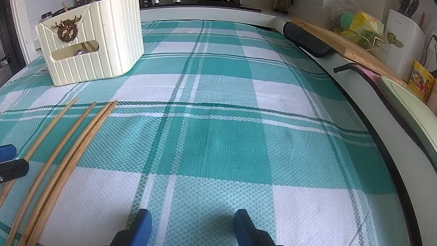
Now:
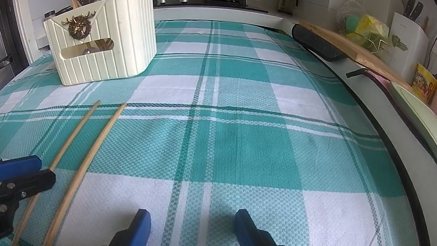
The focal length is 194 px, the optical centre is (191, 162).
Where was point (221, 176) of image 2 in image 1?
[186, 169]
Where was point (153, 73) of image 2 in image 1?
[137, 72]
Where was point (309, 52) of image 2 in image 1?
[300, 49]
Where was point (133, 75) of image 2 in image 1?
[119, 74]
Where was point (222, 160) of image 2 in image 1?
[190, 154]
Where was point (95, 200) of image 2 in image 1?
[71, 191]
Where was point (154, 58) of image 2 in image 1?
[141, 58]
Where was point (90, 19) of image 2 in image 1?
[76, 22]
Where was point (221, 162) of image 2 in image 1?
[189, 156]
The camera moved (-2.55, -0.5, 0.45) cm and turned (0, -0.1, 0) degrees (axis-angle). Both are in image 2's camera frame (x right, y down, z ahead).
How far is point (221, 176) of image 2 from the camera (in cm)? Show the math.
In image 1: (186, 169)
Lens distortion: small
Corrected for the turn = (186, 169) rotated by (0, 0.1, 0) degrees = (186, 169)
Parallax in x = 186 - 221 = -35 px
Pixels from centre = 186 - 191 = -5 px
Depth = (focal length × move right - pixels from centre × move ahead) / parallax = (194 × (-2.55) - (-5) × 0.45) / (-35) = (-494.7 - (-2.25)) / (-35) = -492.45 / (-35) = 14.1 cm
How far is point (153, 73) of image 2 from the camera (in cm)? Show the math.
In image 1: (137, 72)
Lens distortion: too large to triangulate
Depth ≈ 26.3 cm
